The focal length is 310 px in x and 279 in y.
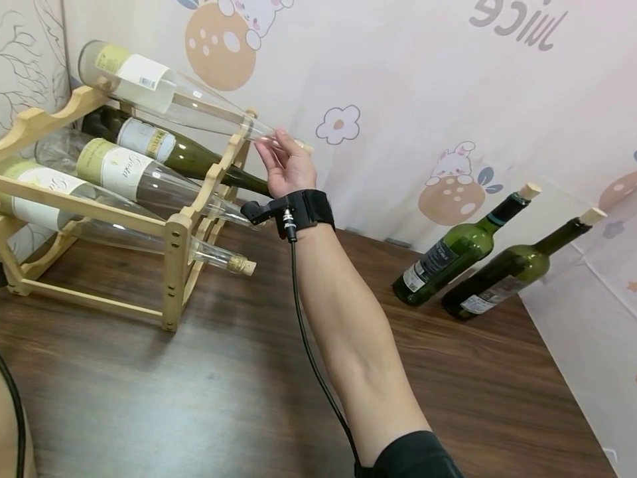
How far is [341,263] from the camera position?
36.3 centimetres

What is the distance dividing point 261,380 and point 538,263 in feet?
1.66

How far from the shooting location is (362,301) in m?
0.34

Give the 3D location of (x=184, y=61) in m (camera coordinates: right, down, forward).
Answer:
(-0.234, -0.344, 0.522)

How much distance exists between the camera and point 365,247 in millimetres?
775

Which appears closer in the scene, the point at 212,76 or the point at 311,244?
the point at 311,244

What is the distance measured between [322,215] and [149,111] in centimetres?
32.3

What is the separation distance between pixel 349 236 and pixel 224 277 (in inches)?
15.02

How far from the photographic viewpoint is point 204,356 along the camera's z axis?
429mm

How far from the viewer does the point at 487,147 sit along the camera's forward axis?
610mm

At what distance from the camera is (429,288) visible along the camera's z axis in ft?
2.11

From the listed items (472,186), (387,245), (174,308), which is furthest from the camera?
(387,245)

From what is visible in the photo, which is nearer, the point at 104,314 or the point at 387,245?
the point at 104,314

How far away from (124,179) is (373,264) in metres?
0.54

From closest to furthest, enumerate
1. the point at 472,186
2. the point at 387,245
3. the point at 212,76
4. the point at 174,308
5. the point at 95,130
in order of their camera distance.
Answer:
the point at 174,308 → the point at 95,130 → the point at 212,76 → the point at 472,186 → the point at 387,245

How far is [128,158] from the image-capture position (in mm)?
398

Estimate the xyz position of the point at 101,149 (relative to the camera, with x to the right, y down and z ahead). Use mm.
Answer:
(-290, -132, 388)

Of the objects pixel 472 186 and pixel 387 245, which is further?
pixel 387 245

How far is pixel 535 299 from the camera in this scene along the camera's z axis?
2.504 ft

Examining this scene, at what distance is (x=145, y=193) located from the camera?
1.667ft

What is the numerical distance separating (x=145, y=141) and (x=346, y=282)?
389 millimetres

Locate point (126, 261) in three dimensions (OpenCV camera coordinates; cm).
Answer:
(-32.0, 4.2, 48.6)

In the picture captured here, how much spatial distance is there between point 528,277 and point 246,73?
2.042 ft
